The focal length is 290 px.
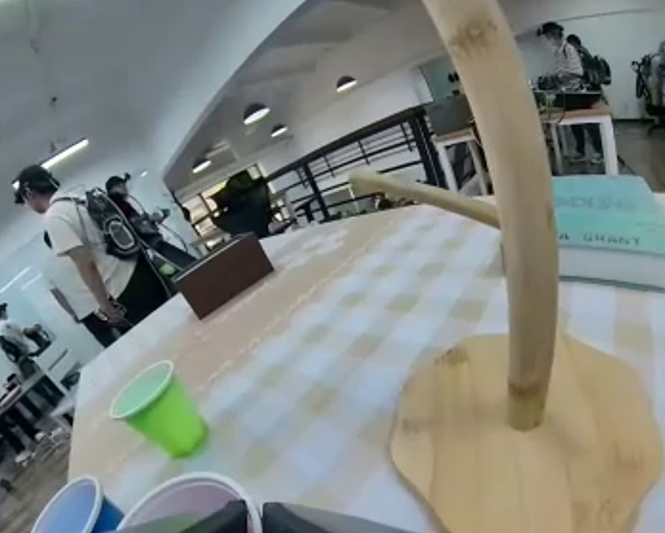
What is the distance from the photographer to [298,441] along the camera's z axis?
0.634 ft

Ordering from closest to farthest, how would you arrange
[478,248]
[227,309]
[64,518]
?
[64,518] < [478,248] < [227,309]

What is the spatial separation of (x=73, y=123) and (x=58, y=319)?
3.44 meters

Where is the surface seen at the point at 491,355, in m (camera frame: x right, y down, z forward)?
(0.118, 0.057, 0.202)

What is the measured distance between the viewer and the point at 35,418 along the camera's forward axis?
276.4 centimetres

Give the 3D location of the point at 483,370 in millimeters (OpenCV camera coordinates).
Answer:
(108, 65, 191)

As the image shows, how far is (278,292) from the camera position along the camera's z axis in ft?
1.68

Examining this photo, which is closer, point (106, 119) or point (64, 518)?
point (64, 518)

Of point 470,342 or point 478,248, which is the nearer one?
point 470,342

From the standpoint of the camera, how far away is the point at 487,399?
168mm

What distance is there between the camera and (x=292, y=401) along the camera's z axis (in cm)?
23.9

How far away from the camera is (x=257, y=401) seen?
10.00 inches

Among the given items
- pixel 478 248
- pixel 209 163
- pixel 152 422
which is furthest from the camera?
pixel 209 163

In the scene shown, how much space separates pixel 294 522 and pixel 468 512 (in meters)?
0.10

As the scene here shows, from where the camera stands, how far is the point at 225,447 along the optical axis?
20.6cm

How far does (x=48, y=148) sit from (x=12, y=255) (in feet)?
6.49

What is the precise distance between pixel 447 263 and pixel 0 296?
6.25 metres

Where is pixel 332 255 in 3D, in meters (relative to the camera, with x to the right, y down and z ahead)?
(0.000, -0.020, 0.572)

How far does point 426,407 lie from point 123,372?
59.4cm

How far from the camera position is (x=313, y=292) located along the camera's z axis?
452 millimetres

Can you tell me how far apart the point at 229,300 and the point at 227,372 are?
0.940ft

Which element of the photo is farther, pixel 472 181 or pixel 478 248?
pixel 472 181

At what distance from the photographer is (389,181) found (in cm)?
14.1
